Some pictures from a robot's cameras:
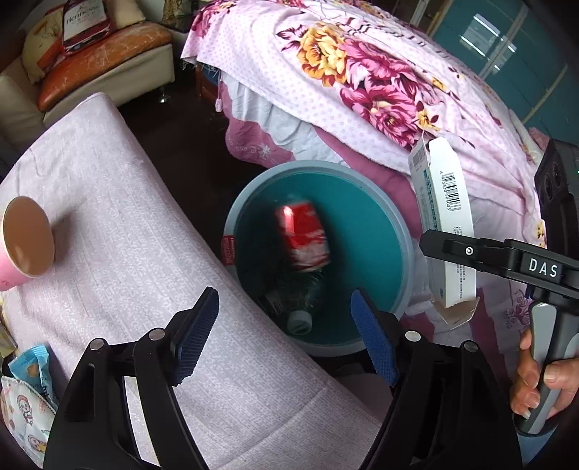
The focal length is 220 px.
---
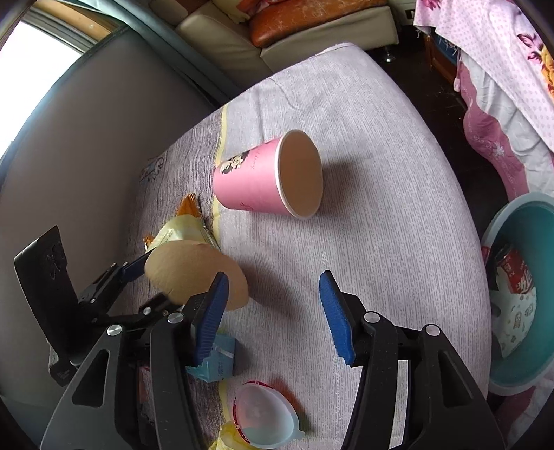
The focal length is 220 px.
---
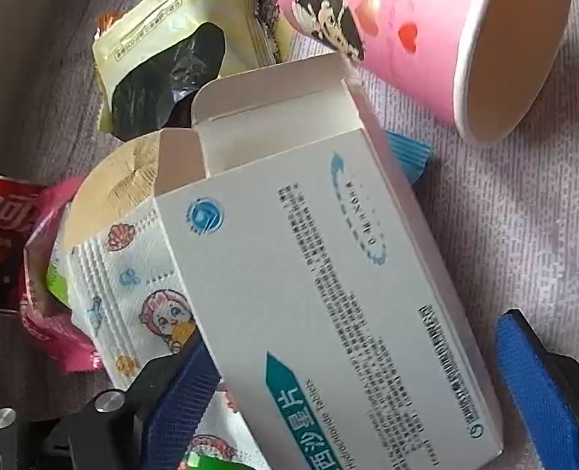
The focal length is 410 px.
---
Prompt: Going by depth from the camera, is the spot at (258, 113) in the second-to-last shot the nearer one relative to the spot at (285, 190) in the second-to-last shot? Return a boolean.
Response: False

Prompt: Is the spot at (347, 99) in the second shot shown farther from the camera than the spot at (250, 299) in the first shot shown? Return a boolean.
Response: True

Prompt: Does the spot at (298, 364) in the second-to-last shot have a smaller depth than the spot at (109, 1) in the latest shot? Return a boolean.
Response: True

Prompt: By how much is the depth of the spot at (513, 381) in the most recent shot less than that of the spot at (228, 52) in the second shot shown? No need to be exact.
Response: 60 centimetres.

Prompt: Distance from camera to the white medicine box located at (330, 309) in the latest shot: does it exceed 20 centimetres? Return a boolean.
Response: False

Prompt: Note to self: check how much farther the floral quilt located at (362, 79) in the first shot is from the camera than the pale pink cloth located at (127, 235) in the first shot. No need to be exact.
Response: 9 centimetres.

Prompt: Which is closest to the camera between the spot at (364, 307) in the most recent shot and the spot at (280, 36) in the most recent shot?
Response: The spot at (364, 307) in the most recent shot.

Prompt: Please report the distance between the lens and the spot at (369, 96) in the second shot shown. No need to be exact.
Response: 20 centimetres.

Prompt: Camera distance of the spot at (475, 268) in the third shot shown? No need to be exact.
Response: 13 centimetres.

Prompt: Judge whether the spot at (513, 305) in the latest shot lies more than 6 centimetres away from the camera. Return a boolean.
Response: True

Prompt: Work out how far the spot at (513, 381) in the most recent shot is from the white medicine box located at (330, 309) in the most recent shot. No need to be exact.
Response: 5 centimetres.

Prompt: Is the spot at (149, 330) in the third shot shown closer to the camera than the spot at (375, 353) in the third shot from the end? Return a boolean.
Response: False

